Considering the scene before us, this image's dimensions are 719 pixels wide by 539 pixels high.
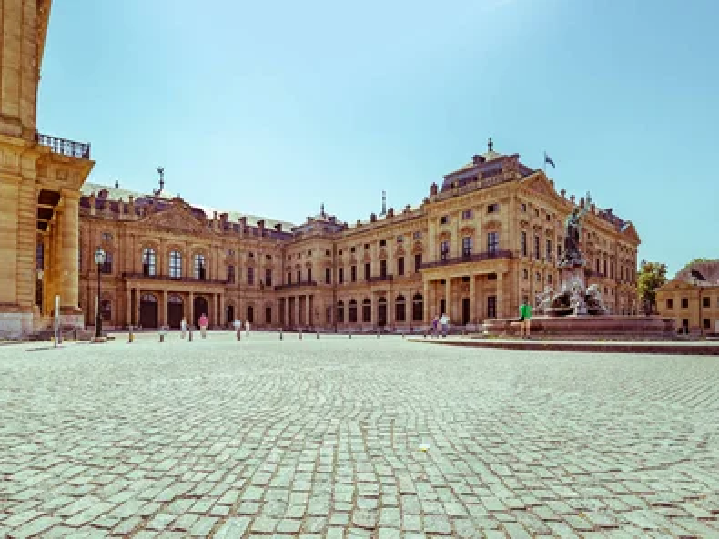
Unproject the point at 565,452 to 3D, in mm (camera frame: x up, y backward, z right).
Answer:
(-1438, -3826, 1623)

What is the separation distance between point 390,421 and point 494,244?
4004cm

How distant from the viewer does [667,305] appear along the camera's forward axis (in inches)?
2412

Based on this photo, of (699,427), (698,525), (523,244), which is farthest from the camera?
(523,244)

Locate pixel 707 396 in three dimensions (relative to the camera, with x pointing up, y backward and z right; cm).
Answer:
(-176, -652, 483)

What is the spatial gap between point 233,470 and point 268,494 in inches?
22.6

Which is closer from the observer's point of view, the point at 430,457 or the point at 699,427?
the point at 430,457

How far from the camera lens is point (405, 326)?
50.8 meters

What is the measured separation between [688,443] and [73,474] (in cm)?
469

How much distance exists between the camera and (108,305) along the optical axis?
179ft

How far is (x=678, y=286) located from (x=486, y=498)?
69.5 metres

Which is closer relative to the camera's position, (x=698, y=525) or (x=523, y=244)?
(x=698, y=525)

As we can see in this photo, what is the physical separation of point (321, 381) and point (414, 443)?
14.5 ft

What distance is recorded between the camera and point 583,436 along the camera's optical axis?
4328 mm

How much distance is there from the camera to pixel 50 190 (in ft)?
80.6

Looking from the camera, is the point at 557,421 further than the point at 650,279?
No

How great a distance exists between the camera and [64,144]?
2517 centimetres

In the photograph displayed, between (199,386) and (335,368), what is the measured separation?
3.45 metres

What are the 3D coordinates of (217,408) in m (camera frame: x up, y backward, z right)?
(-1.57, -6.00, -1.57)

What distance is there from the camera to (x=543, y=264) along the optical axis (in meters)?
44.8

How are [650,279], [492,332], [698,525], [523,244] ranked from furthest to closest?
1. [650,279]
2. [523,244]
3. [492,332]
4. [698,525]

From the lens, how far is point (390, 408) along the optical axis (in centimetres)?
586

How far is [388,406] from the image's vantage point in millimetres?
5983
